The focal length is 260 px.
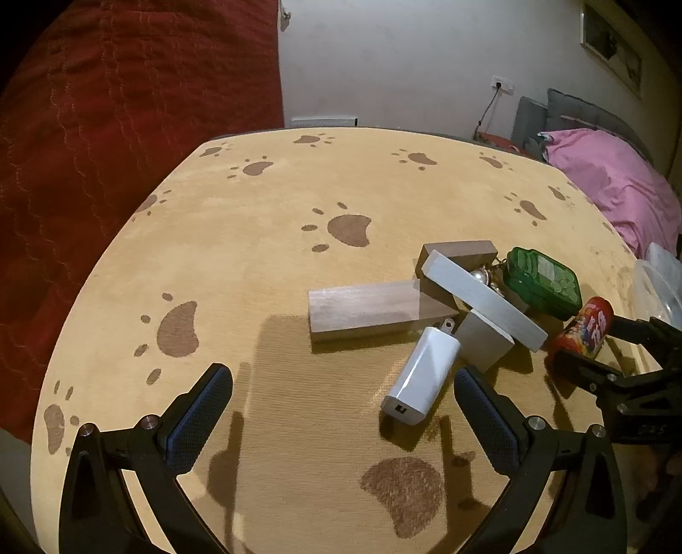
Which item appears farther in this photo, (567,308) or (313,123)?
(313,123)

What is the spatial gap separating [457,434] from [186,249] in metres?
0.25

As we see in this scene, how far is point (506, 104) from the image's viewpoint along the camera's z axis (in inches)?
48.21

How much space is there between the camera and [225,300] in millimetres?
170

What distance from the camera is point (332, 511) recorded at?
0.09 meters

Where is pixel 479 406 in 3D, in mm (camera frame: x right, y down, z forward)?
(51, 47, 79)

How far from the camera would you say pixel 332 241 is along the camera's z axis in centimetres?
21.1

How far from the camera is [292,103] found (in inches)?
53.07

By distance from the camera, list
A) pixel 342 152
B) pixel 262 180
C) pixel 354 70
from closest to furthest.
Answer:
pixel 262 180
pixel 342 152
pixel 354 70

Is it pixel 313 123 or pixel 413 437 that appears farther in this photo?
pixel 313 123

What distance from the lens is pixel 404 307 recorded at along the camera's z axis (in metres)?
0.15

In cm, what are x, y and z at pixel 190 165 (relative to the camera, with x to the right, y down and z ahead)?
(-23.7, -17.9, 34.1)

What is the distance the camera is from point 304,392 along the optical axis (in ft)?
0.43

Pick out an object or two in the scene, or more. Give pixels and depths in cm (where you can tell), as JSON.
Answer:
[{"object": "red quilt", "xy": [128, 128]}, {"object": "white block", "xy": [487, 299], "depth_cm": 13.0}, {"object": "brown wooden block", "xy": [363, 312], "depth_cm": 15.0}, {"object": "white charger", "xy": [423, 378], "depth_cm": 10.8}, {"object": "green tin", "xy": [542, 284], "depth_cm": 13.5}]

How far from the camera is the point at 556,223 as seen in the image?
25.7cm

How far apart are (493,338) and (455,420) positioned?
49 millimetres

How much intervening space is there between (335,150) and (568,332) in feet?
1.13

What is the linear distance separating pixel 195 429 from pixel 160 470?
0.089 ft
